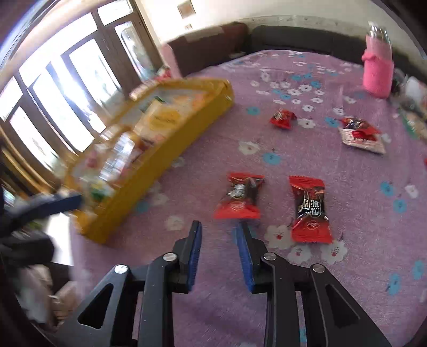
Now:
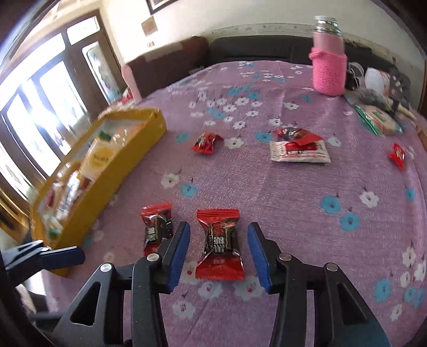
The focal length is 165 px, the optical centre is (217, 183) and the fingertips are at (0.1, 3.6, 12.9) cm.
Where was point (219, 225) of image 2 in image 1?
[311, 190]
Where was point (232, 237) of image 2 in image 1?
[323, 203]
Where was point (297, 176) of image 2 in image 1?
[361, 160]
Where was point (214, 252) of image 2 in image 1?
[310, 215]
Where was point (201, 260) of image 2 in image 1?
[296, 223]
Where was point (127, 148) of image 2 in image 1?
[198, 112]
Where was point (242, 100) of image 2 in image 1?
[305, 87]
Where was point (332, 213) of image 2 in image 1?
[388, 196]
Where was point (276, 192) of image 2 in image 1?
[348, 171]
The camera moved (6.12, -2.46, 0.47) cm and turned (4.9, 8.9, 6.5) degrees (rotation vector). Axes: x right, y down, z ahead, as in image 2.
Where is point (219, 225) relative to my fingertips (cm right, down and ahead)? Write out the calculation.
In image 1: (311, 190)
Lens distortion: too large to triangulate
Estimated depth ≈ 13.3 cm
Right of the camera = (x − centre x) × depth ÷ focal length = (219 − 217) × 13.3 ÷ 165 = 0.2 cm
Down from the camera = (y − centre y) × depth ÷ focal length = (225 − 183) × 13.3 ÷ 165 = 3.4 cm
Offset = (right, down, depth) − fingertips = (0.2, 3.4, 13.3) − (0.1, 3.6, 12.9) = (0.1, -0.2, 0.4) cm
Between the fingers? yes
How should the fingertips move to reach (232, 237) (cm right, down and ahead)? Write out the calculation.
In image 1: (323, 203)
Lens distortion: too large to triangulate
Estimated depth ≈ 12.6 cm
Right of the camera ≈ 1.2 cm
Down from the camera ≈ 4.3 cm
Offset = (right, down, depth) − fingertips = (1.2, 4.3, 12.6) − (0.1, 3.6, 12.9) = (1.1, 0.7, -0.3) cm
Between the fingers? yes
